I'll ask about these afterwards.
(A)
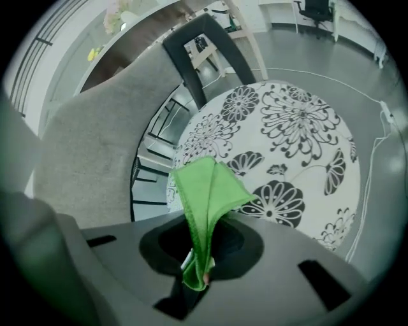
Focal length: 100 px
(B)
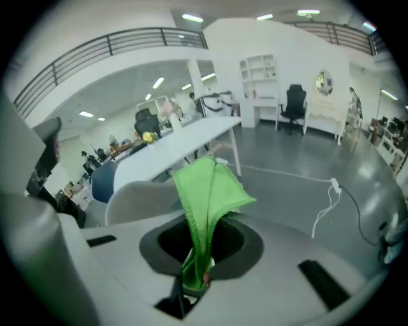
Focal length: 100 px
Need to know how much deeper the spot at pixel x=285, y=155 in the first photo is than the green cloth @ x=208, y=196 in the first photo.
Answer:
2.2 centimeters
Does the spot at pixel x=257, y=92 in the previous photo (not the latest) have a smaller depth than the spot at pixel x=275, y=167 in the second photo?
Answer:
yes
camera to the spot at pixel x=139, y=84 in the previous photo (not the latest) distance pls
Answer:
15.7 centimeters
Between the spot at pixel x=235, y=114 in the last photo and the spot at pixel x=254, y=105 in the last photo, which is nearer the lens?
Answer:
the spot at pixel x=254, y=105 in the last photo
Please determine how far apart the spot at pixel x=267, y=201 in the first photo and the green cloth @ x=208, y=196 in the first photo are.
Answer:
9.6 centimeters
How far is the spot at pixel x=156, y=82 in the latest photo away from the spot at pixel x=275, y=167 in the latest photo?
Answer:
460.1 centimeters
